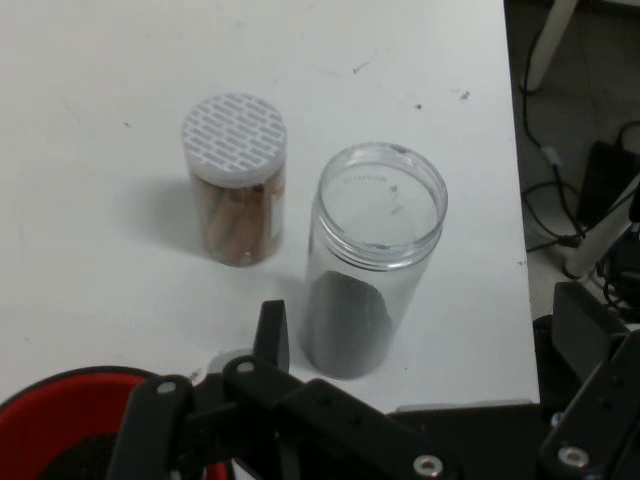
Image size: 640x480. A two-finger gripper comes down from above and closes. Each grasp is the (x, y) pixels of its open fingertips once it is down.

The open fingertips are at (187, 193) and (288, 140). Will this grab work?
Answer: Yes

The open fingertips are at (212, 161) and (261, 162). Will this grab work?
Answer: No

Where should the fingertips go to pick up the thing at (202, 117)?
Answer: [[170, 166], [301, 157]]

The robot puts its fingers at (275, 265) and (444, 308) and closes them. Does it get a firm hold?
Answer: No

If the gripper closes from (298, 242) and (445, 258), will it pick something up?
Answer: Yes

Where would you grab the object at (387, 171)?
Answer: [[294, 207], [457, 250]]

